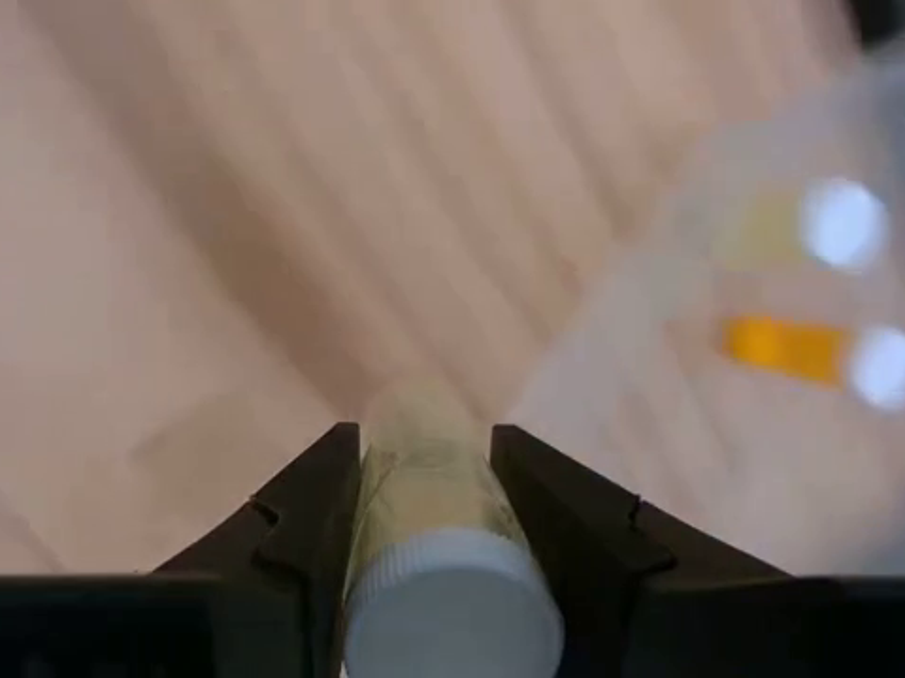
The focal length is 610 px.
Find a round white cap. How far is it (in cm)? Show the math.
Location: (451, 613)
Edge pixels: (347, 602), (553, 602)
Span in pixels = 553 − 347 = 206 px
Physical span ≈ 2.4 cm
Distance from the camera = focal length × physical span ÷ span in pixels = 610 × 2.4 ÷ 206 = 7.1 cm
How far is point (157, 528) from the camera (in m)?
0.234
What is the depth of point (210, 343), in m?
0.226
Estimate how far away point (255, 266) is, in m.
0.225
